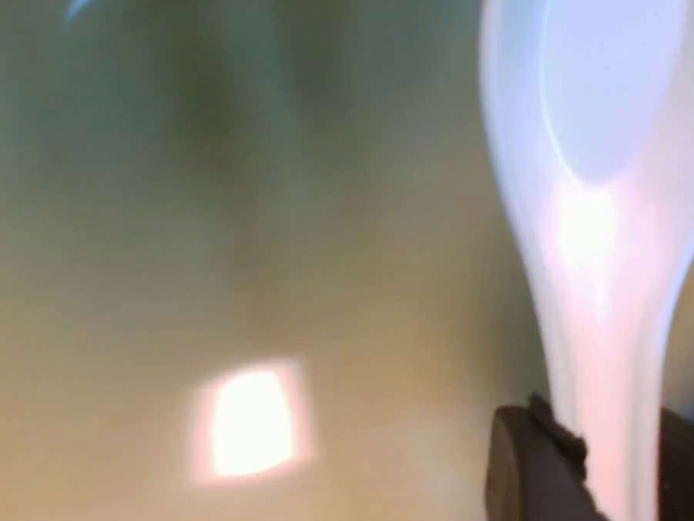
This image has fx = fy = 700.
From this vantage point, how far off is the spot at (x=633, y=475), in metres? A rough figure will do. 0.11 meters
What's the spatial distance between the spot at (x=513, y=483) and the spot at (x=363, y=80), in metres? A rough figure will do. 0.09 meters
Depth reading at the spot at (x=157, y=205), in metres? A rough figure will do. 0.17 meters
What distance is there between the spot at (x=372, y=56) and the spot at (x=178, y=233), in metres? A rough figure will do. 0.06 meters
How do the spot at (x=372, y=56) and the spot at (x=513, y=483) compare, which is closer to the camera? the spot at (x=513, y=483)
I want to know how far the spot at (x=412, y=121) is from the camera. Use metres. A rough figure will do. 0.17 meters
Need depth of the spot at (x=178, y=233) from the camera. Use metres. A rough figure will do. 0.17 meters
the spot at (x=363, y=80) further than 0.069 meters from cam
Write 1 for yes and 0 for no. 1
